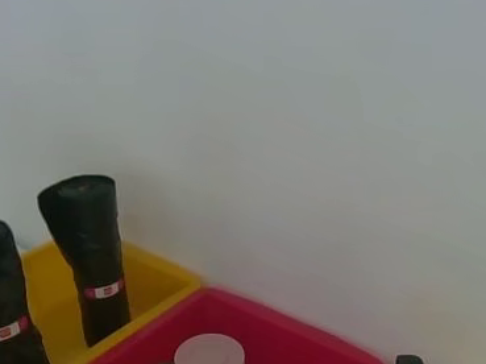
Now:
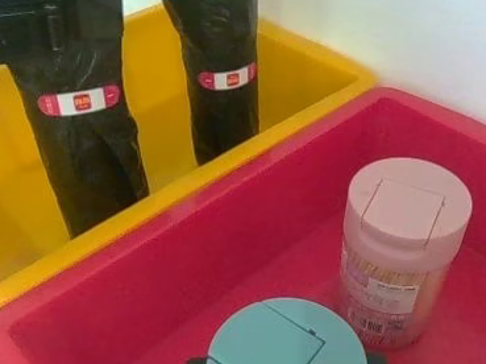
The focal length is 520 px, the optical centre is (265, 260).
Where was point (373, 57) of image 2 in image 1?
[200, 268]
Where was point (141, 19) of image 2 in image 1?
[41, 251]
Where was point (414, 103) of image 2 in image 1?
[224, 296]
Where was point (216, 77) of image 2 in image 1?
[96, 290]
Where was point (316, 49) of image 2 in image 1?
[164, 264]
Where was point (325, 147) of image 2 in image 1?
[169, 329]
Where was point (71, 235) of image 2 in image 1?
out of view
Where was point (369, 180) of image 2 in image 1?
[187, 348]
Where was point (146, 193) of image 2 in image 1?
out of view
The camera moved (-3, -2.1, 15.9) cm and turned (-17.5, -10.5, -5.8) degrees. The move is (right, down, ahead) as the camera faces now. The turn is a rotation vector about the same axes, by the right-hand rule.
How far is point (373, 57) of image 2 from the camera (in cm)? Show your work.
In image 1: (200, 268)
Lens distortion: small
With the camera's turn undone = (200, 268) rotated by (17.5, 10.5, 5.8) degrees = (303, 103)
Shift in x = 303 - 373 = -70 px
Pixels from centre = 303 - 265 = 38 px
Depth = (focal length · move right - pixels from centre · move ahead) / shift = (520 · (-3) - 38 · 15.9) / (-70) = (-1560 - 604.2) / (-70) = -2164.2 / (-70) = 30.9 cm
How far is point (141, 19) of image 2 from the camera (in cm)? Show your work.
In image 1: (41, 251)
Lens distortion: small
With the camera's turn undone = (41, 251) rotated by (17.5, 10.5, 5.8) degrees = (148, 73)
Shift in y = 73 - 19 = 54 px
Pixels from centre = 73 - 260 = -187 px
Depth = (focal length · move down - pixels from centre · move ahead) / shift = (520 · (-2.1) - (-187) · 15.9) / 54 = (-1092 - (-2973.3)) / 54 = 1881.3 / 54 = 34.8 cm
